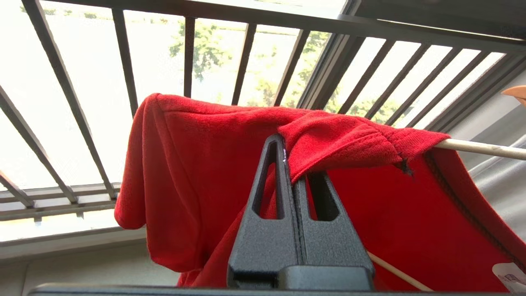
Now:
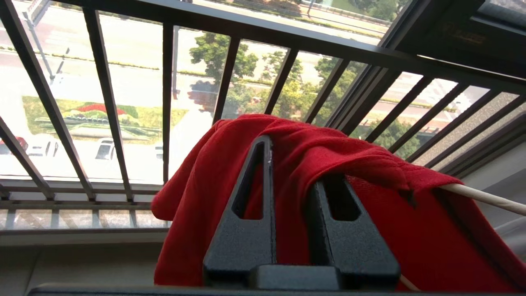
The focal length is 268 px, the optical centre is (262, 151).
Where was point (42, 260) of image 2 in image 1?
[33, 270]
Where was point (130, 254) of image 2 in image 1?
[123, 252]
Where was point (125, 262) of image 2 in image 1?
[119, 260]
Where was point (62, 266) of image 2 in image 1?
[55, 272]
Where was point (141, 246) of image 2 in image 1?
[134, 243]
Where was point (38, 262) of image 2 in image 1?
[29, 273]
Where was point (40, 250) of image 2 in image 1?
[30, 260]
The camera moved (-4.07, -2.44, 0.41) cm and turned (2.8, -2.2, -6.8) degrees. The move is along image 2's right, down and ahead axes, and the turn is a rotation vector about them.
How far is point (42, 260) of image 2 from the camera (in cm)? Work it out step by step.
In image 1: (33, 270)
Lens distortion: small
With the camera's turn undone = (33, 270) rotated by (-2.8, 2.2, 6.8) degrees = (33, 254)
Shift in x = 33 - 42 = -9 px, too small to triangulate
Depth by eye ~ 111.4 cm
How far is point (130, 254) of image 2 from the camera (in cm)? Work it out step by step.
In image 1: (123, 252)
Lens distortion: small
With the camera's turn undone = (123, 252) rotated by (-2.8, 2.2, 6.8) degrees = (122, 248)
Shift in x = 122 - 130 = -8 px, too small to triangulate
Depth by eye ~ 122.6 cm
